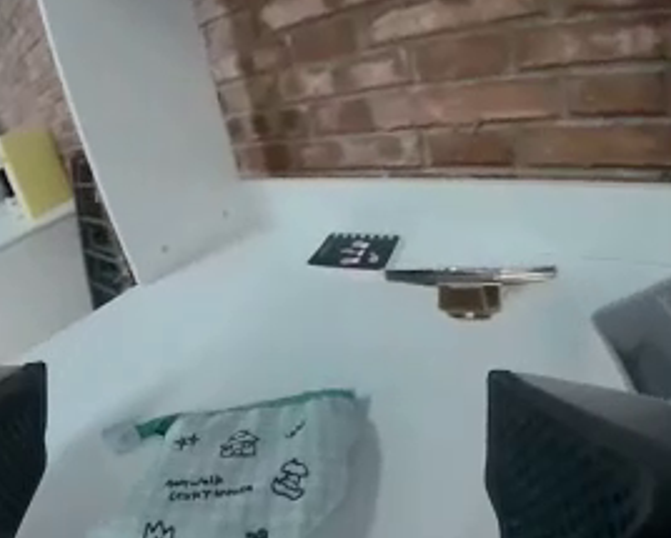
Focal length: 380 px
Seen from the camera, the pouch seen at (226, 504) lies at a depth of 191 mm.
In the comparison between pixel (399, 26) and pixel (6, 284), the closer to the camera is pixel (399, 26).
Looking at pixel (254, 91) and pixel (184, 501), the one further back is pixel (254, 91).
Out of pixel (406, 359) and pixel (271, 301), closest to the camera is pixel (406, 359).
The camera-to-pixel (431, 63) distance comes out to 435 mm.
